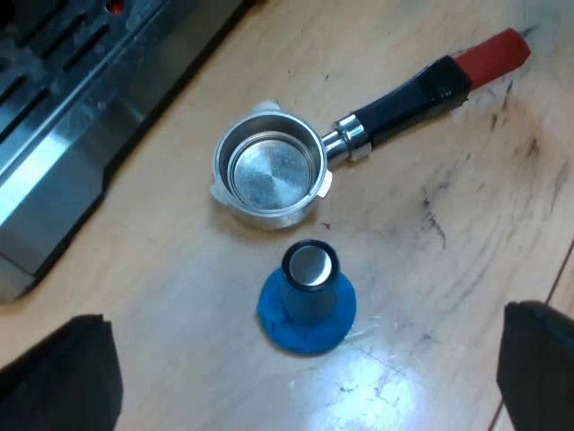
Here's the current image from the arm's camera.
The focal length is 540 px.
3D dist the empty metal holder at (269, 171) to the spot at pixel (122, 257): 9.4cm.
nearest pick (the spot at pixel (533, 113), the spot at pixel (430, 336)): The spot at pixel (430, 336).
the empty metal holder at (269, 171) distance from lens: 29.9cm.
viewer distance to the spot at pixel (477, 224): 31.0cm.
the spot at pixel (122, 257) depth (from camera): 30.2cm.
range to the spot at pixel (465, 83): 31.7cm.
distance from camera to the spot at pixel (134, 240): 30.5cm.
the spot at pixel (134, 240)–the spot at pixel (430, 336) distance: 16.9cm.
